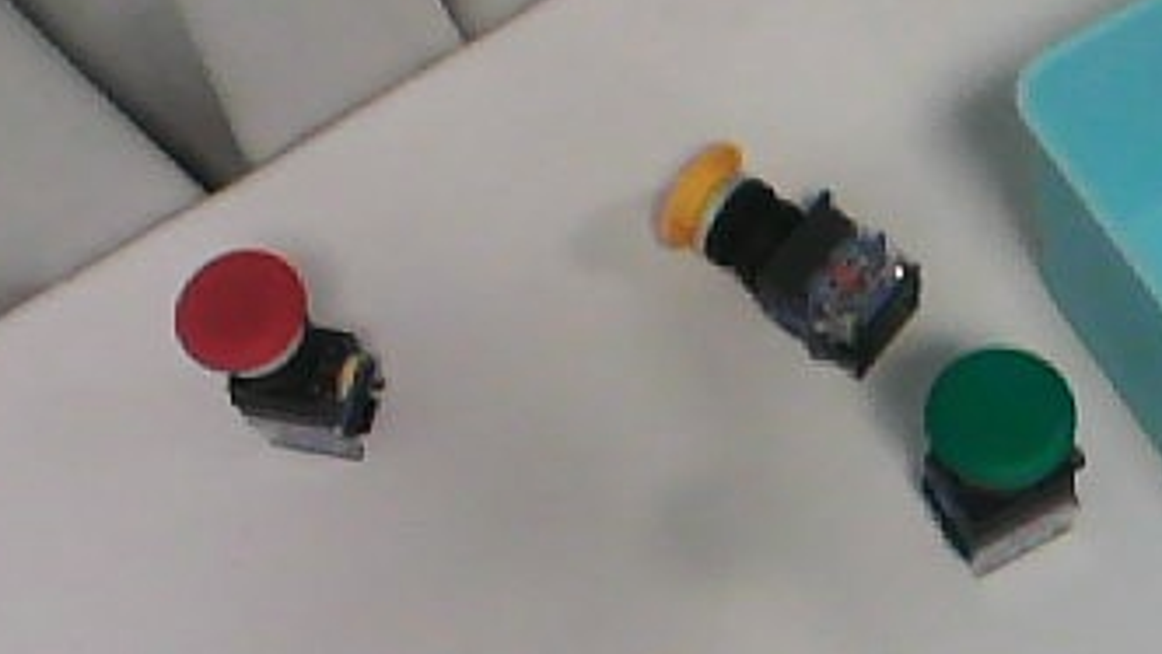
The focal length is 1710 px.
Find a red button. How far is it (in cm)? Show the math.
Pixel: (239, 309)
Opposite edges: (176, 311), (306, 311)
Apparent size = 306 - 176 = 130 px
Real size ~ 3.7 cm
Depth = focal length * real size / apparent size = 1710 * 3.7 / 130 = 48.7 cm
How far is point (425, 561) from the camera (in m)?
0.528
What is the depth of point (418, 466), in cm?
54.1
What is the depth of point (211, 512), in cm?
54.6
